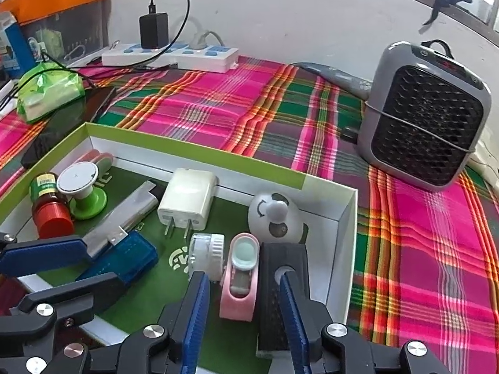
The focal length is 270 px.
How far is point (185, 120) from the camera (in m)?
0.28
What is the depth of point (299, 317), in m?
0.09
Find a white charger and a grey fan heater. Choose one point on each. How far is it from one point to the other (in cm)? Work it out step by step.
White charger: pixel (186, 203), depth ≈ 17.4 cm
Grey fan heater: pixel (425, 114), depth ≈ 18.3 cm
Gap across the image ≈ 21.0 cm
Depth gap = 18.3 - 17.4 = 0.9 cm
Total distance = sqrt(gap across the image^2 + depth gap^2) = sqrt(21.0^2 + 0.9^2) = 21.0 cm
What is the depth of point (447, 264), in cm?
17.8
